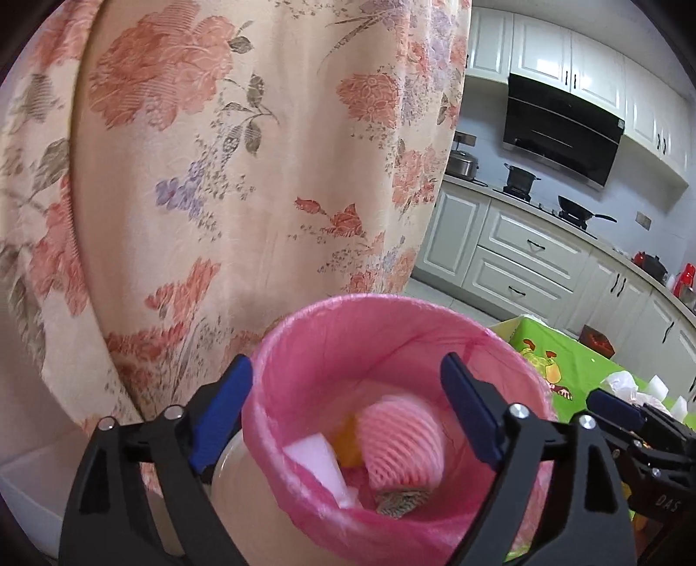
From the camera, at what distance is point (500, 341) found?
9.16 inches

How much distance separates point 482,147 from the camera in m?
1.760

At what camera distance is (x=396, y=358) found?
30.7cm

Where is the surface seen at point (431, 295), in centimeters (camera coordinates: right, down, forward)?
(57.9, 6.2, 177.3)

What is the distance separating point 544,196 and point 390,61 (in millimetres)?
2041

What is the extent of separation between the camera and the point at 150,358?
15.6cm

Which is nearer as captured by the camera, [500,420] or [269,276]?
[500,420]

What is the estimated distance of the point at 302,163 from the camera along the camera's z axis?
0.861 ft

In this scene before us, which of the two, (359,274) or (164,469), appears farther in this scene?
(359,274)

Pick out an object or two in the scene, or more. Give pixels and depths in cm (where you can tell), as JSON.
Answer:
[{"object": "foam fruit net", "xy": [405, 444]}, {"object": "pink bag", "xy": [392, 322], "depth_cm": 28.5}, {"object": "white foam sheet", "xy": [318, 462]}, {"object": "floral curtain", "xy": [218, 153], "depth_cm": 17.0}]

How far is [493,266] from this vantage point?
1544 mm

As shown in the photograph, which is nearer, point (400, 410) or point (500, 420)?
point (500, 420)

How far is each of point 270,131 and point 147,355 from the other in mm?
218

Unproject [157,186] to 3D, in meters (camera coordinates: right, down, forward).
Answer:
(-0.114, -0.061, 0.125)

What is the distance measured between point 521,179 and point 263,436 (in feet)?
6.489

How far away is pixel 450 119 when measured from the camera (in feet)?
1.560

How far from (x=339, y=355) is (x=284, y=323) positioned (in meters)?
0.099

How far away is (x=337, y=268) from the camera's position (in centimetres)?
35.2
